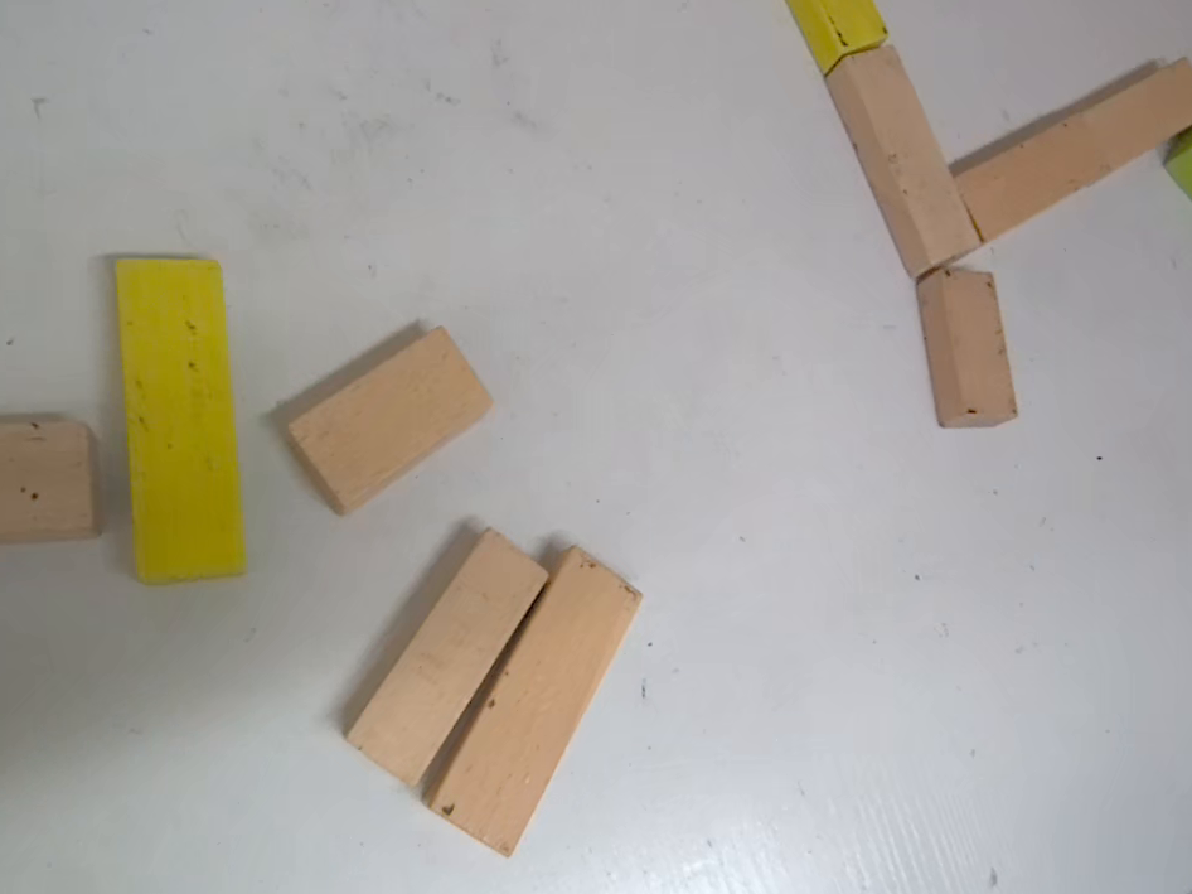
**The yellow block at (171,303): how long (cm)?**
approximately 8.8 centimeters

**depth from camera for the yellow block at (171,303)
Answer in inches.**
approximately 9.6 inches

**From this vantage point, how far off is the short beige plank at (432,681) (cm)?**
approximately 25.0 centimeters

